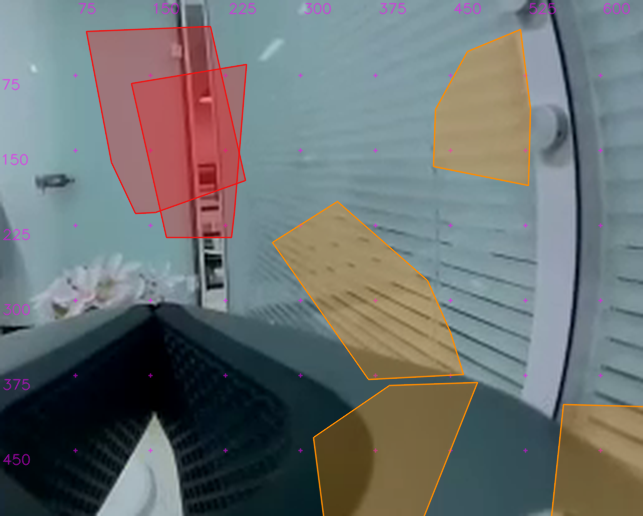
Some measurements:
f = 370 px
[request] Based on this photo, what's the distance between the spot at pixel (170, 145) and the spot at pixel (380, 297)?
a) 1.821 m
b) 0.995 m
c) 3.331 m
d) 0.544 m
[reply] a
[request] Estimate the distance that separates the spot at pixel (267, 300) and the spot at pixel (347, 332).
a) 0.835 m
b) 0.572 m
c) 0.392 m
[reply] c
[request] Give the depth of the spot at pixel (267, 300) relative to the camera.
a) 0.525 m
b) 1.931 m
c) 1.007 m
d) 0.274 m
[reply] c
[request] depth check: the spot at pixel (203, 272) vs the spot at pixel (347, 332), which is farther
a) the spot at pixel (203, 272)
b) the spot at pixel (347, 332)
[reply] a
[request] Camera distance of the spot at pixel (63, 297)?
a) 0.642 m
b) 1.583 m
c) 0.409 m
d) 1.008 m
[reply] c
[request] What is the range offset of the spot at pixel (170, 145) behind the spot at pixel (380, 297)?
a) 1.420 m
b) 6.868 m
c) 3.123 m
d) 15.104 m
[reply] a
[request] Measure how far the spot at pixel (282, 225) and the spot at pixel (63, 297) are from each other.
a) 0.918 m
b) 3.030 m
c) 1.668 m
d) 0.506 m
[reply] d
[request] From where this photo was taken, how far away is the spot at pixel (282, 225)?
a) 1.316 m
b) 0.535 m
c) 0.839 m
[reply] c
